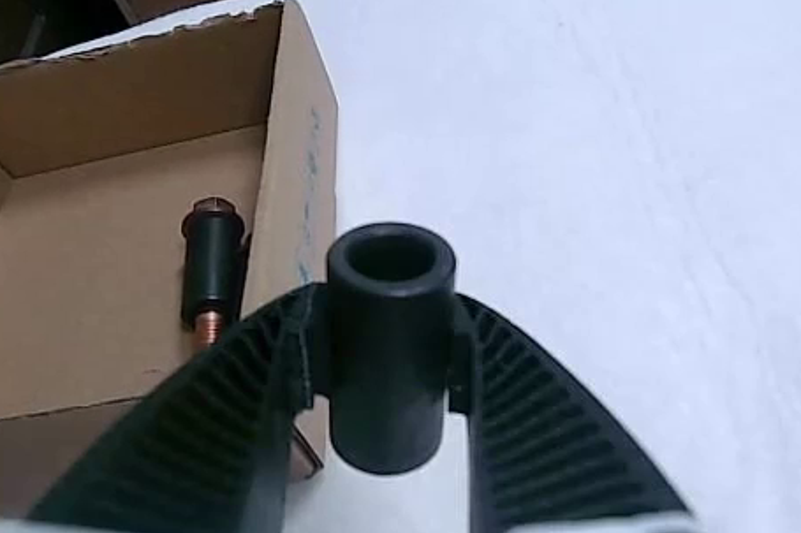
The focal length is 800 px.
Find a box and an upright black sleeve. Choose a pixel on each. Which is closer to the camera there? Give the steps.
Box: at (101, 250), depth ≈ 28.3 cm
Upright black sleeve: at (393, 336), depth ≈ 11.6 cm
Comparison: 11.6 < 28.3
Answer: upright black sleeve
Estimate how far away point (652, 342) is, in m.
0.206
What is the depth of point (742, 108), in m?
0.247
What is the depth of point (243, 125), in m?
0.296
